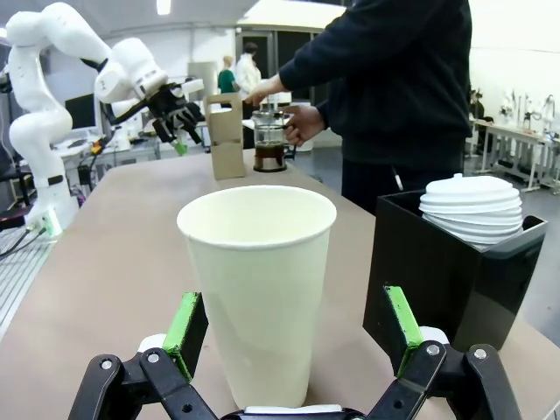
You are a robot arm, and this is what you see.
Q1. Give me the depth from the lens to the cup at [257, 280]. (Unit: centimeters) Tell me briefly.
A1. Roughly 14.4 centimeters.

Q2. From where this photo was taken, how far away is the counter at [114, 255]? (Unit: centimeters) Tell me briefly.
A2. About 46.6 centimeters from the camera.

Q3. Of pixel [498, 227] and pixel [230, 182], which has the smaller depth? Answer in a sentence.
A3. It looks like pixel [498, 227] is nearer.

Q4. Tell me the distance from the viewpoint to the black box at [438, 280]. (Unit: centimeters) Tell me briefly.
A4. Looks like 19.8 centimeters.

